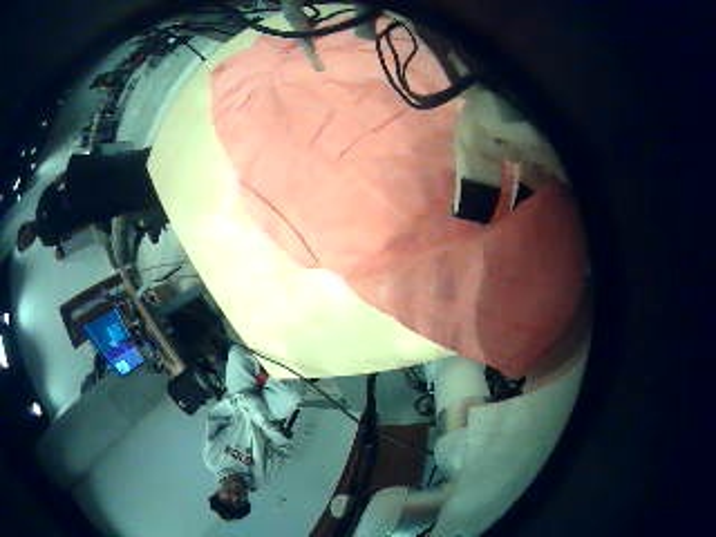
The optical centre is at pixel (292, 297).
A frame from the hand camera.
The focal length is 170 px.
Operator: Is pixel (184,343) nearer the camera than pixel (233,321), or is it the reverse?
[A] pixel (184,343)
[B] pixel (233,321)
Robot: B
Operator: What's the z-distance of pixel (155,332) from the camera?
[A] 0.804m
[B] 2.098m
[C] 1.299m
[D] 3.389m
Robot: A
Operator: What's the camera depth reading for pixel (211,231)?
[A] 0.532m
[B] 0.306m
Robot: B
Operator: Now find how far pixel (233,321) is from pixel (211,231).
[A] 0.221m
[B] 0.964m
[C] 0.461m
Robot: A
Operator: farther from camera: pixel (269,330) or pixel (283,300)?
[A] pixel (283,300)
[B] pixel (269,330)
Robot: B
